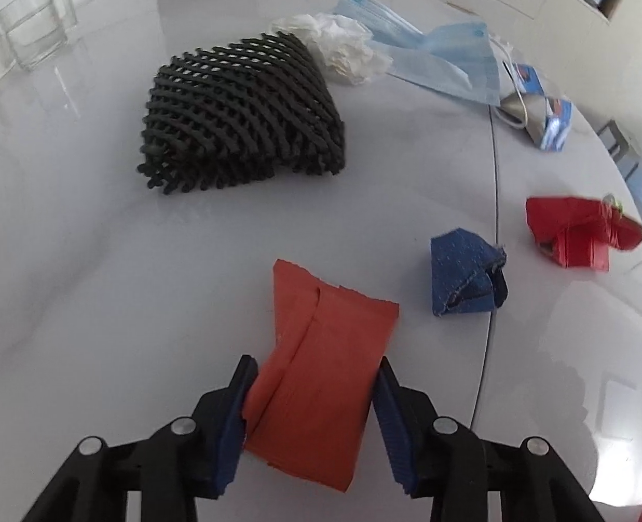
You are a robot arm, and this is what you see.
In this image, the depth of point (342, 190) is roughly 17 cm.
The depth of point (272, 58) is 17 cm.
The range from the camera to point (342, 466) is 9 cm.
